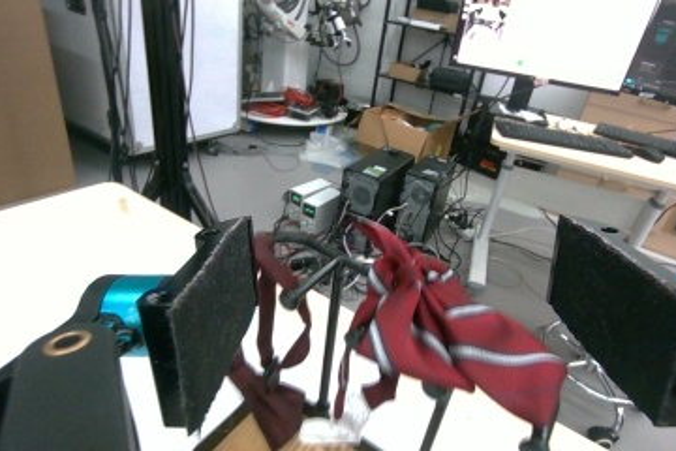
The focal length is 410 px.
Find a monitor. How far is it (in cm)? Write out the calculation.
Position in the image: (543, 42)
Endpoints: (453, 55), (631, 55)
Span in pixels = 631 - 453 = 178 px
Actual span ≈ 58.9 cm
Depth = focal length * actual span / span in pixels = 410 * 58.9 / 178 = 135.7 cm
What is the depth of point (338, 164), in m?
2.54
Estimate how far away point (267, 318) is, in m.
0.27
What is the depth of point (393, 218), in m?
1.80
